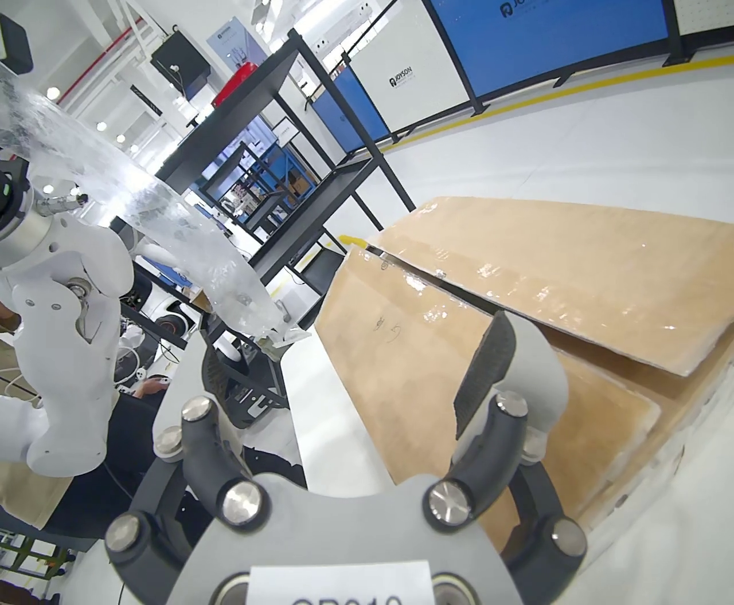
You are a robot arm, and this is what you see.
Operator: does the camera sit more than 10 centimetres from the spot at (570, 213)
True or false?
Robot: True.
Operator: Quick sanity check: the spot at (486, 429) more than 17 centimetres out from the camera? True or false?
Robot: False.
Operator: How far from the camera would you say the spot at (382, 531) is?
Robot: 6.0 centimetres.
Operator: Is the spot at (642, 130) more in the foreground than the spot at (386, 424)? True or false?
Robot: False.
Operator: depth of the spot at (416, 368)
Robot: 20.5 centimetres.
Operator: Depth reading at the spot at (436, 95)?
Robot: 252.6 centimetres.
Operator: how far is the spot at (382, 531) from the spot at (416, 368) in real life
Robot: 14.9 centimetres.
